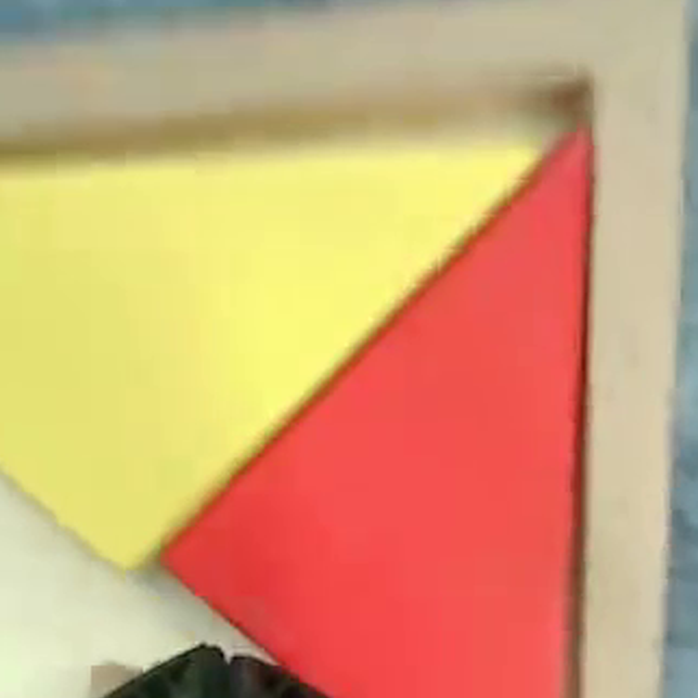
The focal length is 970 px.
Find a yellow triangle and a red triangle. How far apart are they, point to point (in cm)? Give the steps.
Yellow triangle: pixel (118, 324), depth ~ 11.1 cm
Red triangle: pixel (391, 547), depth ~ 11.5 cm
Offset across the image ~ 4.1 cm
Depth offset = 11.5 - 11.1 = 0.4 cm
Straight-line distance = sqrt(offset across the image**2 + depth offset**2) = sqrt(4.1**2 + 0.4**2) = 4.1 cm
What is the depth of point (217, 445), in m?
0.114
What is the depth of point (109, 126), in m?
0.112
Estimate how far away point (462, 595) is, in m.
0.116
